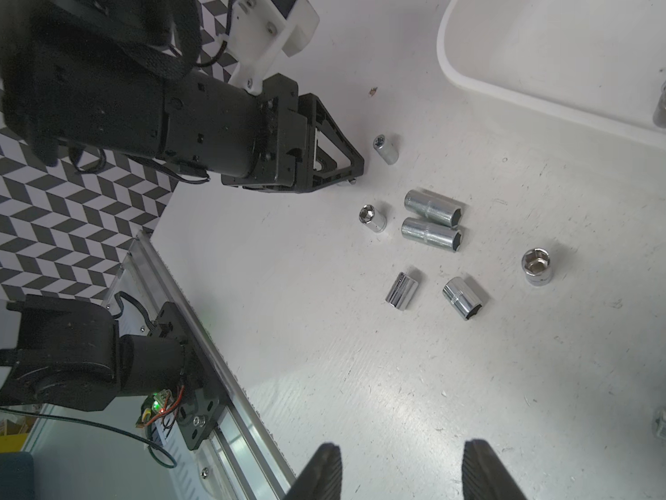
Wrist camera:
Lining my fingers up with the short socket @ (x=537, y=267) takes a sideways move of 9.5 cm right.
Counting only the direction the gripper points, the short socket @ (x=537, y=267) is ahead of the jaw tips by 10.8 cm.
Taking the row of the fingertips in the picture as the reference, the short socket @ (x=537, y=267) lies above it.
